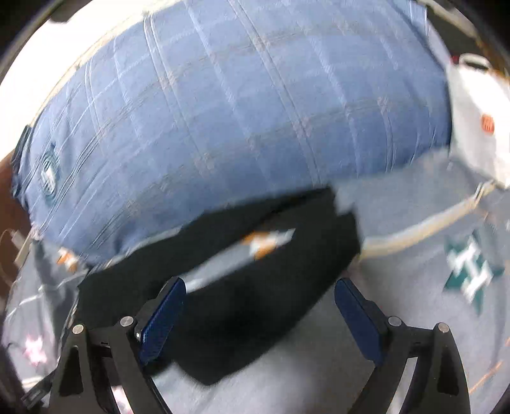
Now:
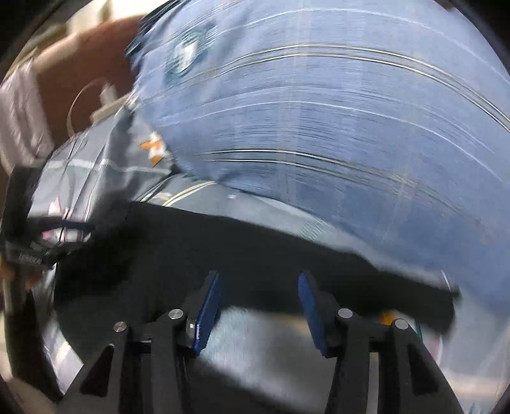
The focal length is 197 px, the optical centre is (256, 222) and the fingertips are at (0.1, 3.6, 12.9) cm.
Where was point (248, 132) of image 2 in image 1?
[107, 206]
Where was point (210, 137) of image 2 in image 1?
[91, 225]
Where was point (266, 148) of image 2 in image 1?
[121, 209]
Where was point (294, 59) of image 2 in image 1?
[104, 139]
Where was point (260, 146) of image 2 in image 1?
[117, 209]
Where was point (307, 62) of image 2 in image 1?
[110, 136]
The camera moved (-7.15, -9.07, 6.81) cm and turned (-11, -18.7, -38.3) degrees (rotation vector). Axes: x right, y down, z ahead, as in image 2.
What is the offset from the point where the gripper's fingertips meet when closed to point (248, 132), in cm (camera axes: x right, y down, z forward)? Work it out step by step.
In image 1: (107, 206)
Lens distortion: too large to triangulate
Depth ≈ 25.2 cm
Right of the camera ≈ -1.0 cm
Down from the camera ≈ -12.4 cm
From the fingertips = (right, down, depth) − fingertips = (-1.0, -12.4, 25.2) − (0.1, 3.6, 12.9) = (-1.1, -16.0, 12.3) cm
Between the fingers? no
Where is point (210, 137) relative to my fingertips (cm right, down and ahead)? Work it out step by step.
In image 1: (91, 225)
Lens distortion: too large to triangulate
Depth ≈ 29.2 cm
Right of the camera ≈ -7.5 cm
Down from the camera ≈ -13.9 cm
From the fingertips = (right, down, depth) − fingertips = (-7.5, -13.9, 29.2) − (0.1, 3.6, 12.9) = (-7.6, -17.5, 16.3) cm
Between the fingers? no
